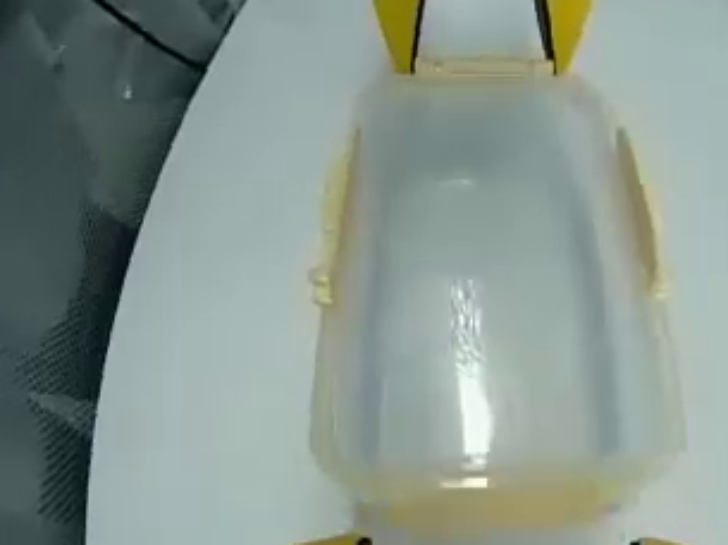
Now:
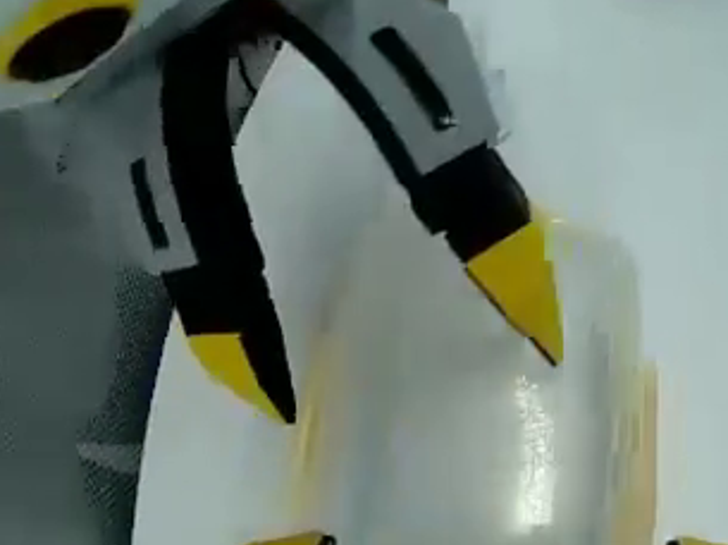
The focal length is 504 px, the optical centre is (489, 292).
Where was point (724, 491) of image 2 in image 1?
[691, 336]
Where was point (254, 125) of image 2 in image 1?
[228, 54]
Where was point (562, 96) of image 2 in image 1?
[515, 30]
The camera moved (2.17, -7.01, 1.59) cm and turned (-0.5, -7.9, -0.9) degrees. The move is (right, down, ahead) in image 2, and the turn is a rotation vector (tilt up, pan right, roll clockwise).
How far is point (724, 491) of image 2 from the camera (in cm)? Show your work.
Match in image 1: (691, 336)
Lens distortion: too large to triangulate
Depth: about 20.1 cm
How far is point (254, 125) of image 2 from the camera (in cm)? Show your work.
Match in image 1: (228, 54)
Lens distortion: too large to triangulate
Depth: about 34.4 cm
